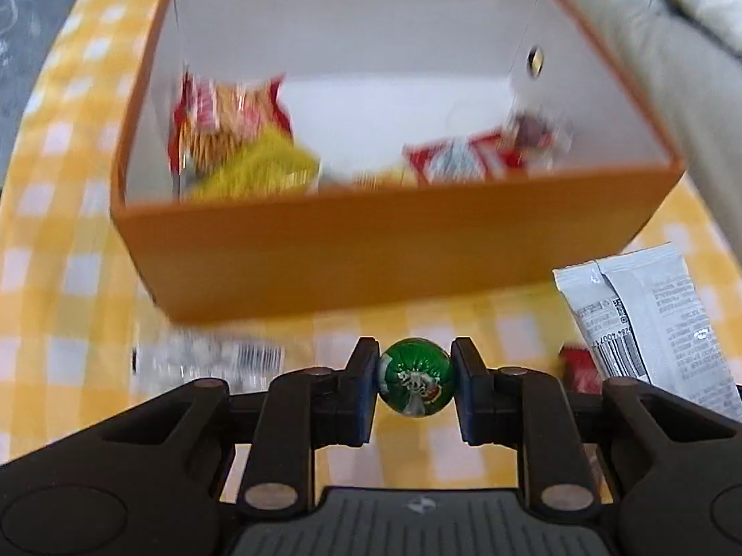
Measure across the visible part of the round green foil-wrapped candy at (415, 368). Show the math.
True span: about 2.3 cm
Edges: (414, 338), (418, 418)
Span in pixels = sqrt((418 - 414)^2 + (418 - 338)^2) = 80 px
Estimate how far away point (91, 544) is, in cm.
4.3
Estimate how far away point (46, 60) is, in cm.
38.8
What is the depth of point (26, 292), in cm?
25.2
